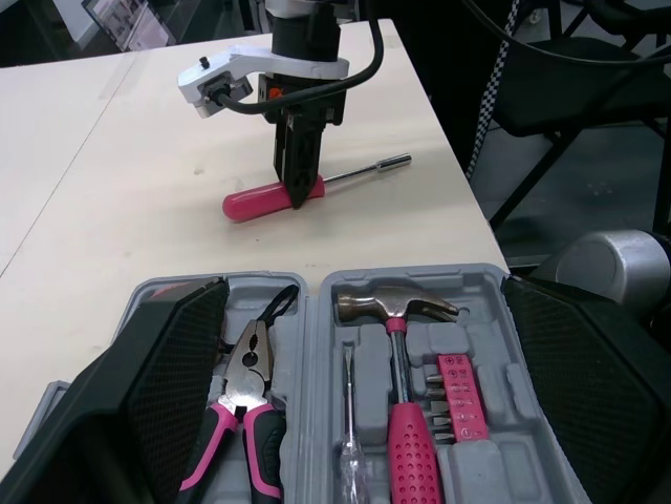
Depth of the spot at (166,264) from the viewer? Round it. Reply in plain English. 0.32 m, roughly.
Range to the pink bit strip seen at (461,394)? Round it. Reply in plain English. The depth is 0.21 m.
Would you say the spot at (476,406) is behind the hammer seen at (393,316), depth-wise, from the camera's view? no
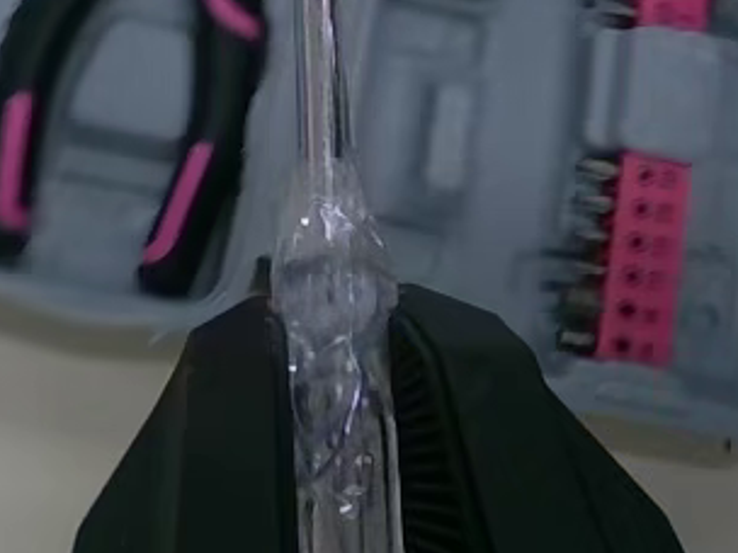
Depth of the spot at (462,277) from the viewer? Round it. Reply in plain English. 0.21 m, roughly.
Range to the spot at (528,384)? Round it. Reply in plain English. The depth is 0.08 m.
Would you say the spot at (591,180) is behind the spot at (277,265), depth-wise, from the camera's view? yes
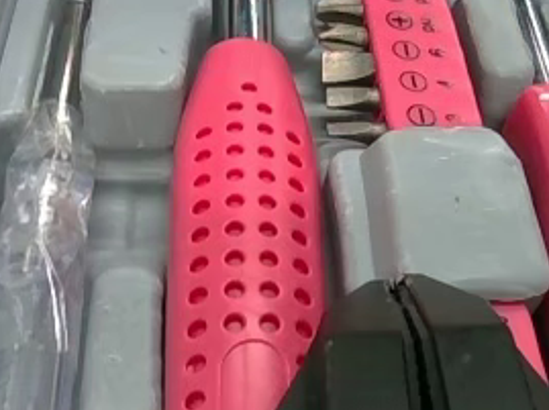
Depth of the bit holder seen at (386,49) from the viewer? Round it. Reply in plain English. 0.13 m, roughly.
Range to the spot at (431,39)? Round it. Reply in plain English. The depth is 0.13 m.
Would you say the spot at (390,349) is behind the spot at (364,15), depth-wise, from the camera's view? no
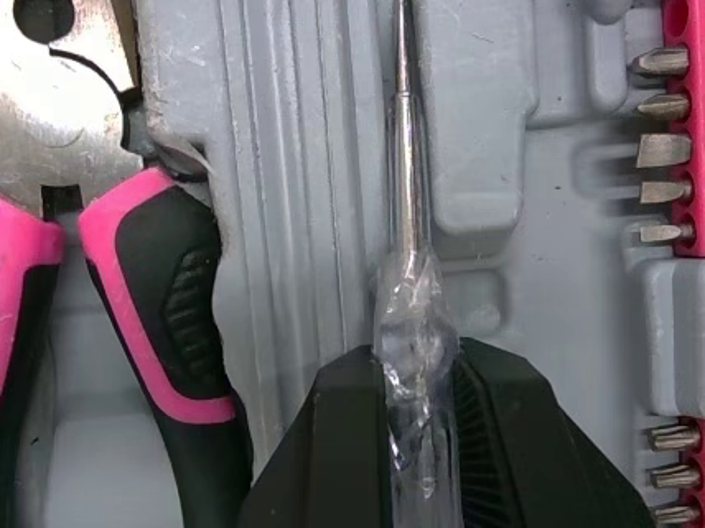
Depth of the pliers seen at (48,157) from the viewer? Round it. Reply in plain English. 0.11 m, roughly.
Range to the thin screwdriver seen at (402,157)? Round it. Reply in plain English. The depth is 0.11 m.
